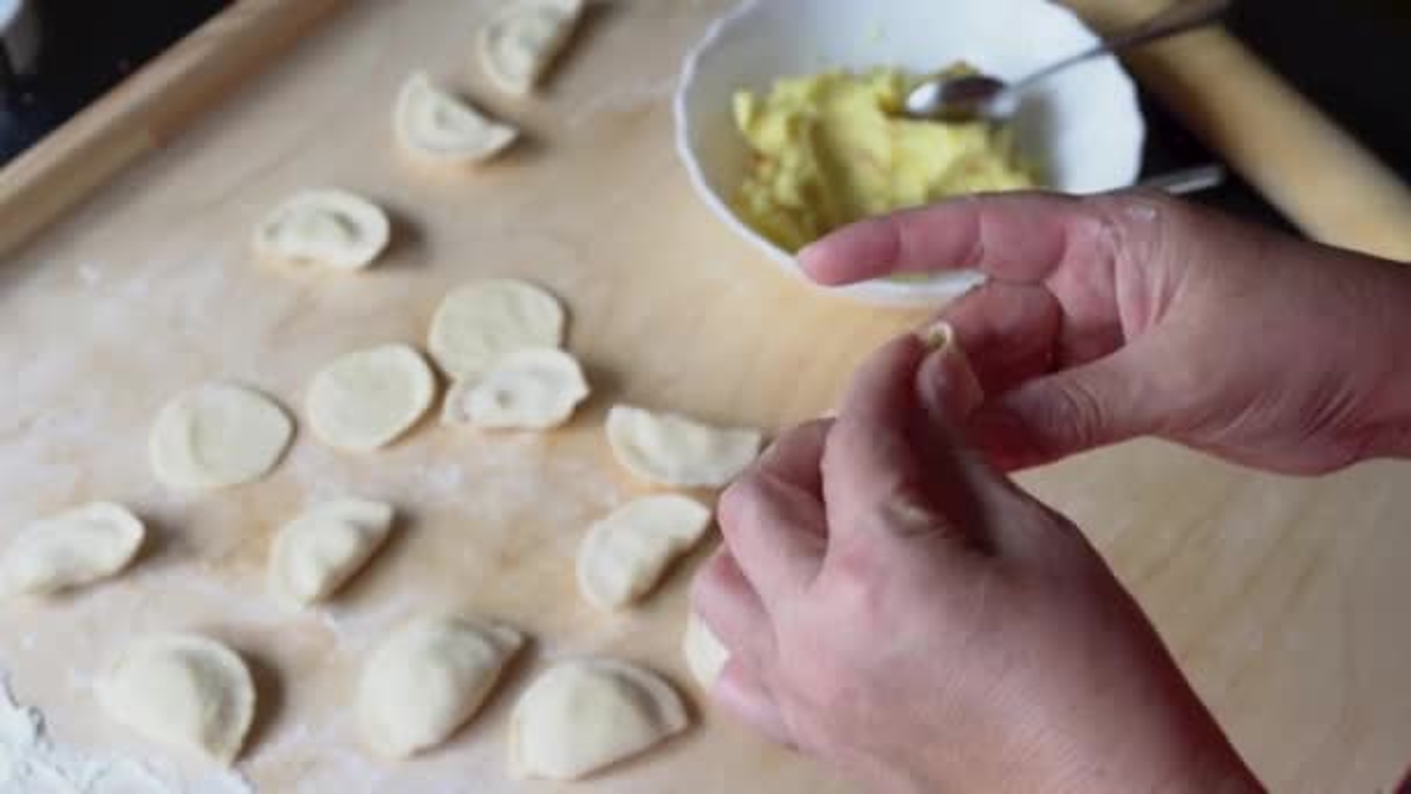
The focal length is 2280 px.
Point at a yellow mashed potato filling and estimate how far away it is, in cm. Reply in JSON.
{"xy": [859, 154], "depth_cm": 82.6}
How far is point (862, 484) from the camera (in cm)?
57.3
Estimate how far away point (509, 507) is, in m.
0.748
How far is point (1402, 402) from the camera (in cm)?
66.2
